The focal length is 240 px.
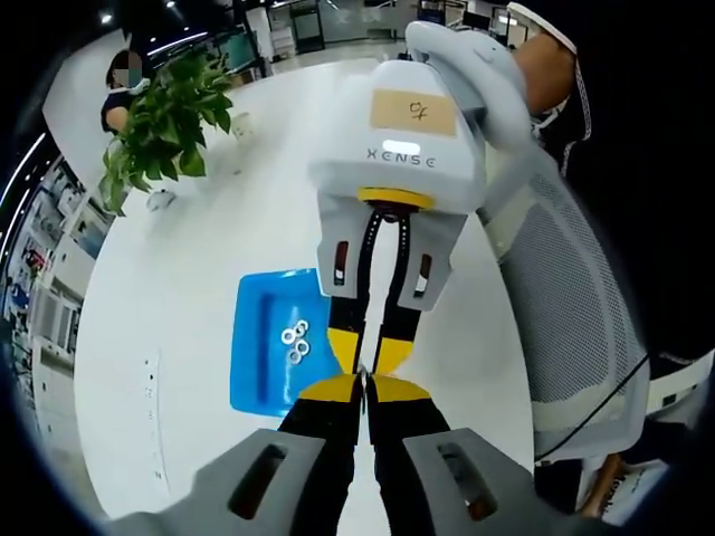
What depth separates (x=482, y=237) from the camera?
337 mm

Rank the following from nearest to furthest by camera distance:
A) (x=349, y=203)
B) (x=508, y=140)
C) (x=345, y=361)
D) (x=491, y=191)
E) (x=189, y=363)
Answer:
1. (x=508, y=140)
2. (x=349, y=203)
3. (x=345, y=361)
4. (x=189, y=363)
5. (x=491, y=191)

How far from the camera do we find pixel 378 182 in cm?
6.8

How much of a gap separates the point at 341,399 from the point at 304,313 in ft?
0.744

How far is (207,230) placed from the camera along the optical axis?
1.311ft

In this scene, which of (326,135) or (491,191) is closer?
(326,135)

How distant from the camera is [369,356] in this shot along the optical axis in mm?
270

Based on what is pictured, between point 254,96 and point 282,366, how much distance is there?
1194 millimetres

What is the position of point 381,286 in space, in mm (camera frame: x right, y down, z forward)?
(26, 23, 313)

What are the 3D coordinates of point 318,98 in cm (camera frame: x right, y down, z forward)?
(-15.3, -60.6, 67.0)

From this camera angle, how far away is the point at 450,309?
0.288 metres

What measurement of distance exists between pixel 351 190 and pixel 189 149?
0.483 m

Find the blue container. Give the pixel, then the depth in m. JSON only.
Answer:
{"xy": [258, 370], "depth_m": 0.262}

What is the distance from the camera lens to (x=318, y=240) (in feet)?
1.173

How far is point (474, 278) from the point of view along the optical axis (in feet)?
1.001

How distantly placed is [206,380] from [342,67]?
4.699 feet

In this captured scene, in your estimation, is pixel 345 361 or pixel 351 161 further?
pixel 345 361

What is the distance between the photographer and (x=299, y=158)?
47.6cm
